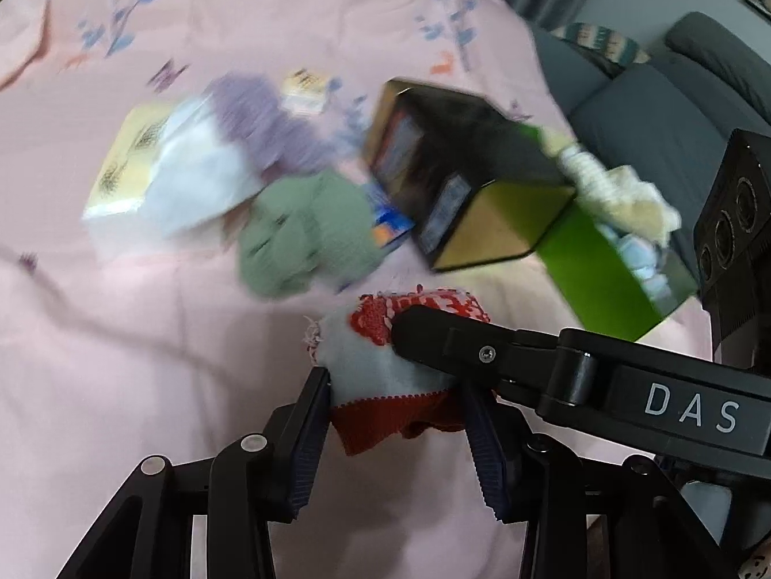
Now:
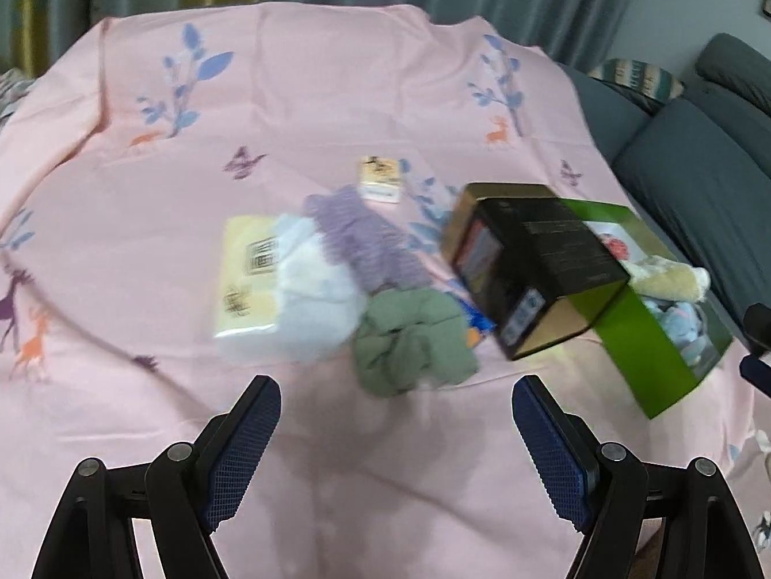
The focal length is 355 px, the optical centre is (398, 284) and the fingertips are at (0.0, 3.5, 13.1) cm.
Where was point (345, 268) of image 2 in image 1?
[235, 147]
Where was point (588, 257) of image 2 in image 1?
[525, 154]
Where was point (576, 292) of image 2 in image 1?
[508, 181]
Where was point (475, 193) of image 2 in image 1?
[397, 88]
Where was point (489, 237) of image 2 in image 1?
[410, 128]
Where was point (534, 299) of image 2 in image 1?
[457, 188]
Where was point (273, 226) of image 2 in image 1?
[170, 111]
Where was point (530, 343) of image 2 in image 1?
[456, 252]
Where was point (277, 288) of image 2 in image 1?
[153, 162]
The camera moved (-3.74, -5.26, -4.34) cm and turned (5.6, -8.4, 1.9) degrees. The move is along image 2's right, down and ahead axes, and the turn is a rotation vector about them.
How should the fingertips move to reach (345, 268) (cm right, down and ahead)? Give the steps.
Same point in image 1: (235, 147)
Lens distortion: too large to triangulate
Estimated depth: about 26.5 cm
Right of the camera = (x - centre x) * depth / focal length = (345 - 398) * 26.5 / 355 = -4.0 cm
Down from the camera = (y - centre y) * depth / focal length = (268 - 284) * 26.5 / 355 = -1.2 cm
From the fingertips = (right, down, depth) - fingertips = (-4.0, -1.2, 26.5) - (0.0, 3.5, 13.1) = (-4.0, -4.7, 13.4) cm
Would the fingertips close on that exact spot? no
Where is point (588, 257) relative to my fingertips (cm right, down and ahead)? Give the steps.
Same point in image 1: (525, 154)
Lens distortion: too large to triangulate
Estimated depth: about 28.2 cm
Right of the camera: about 16.9 cm
Down from the camera: about -2.4 cm
From the fingertips = (right, down, depth) - fingertips = (16.9, -2.4, 28.2) - (0.0, 3.5, 13.1) = (16.9, -5.9, 15.1) cm
Would the fingertips close on that exact spot? no
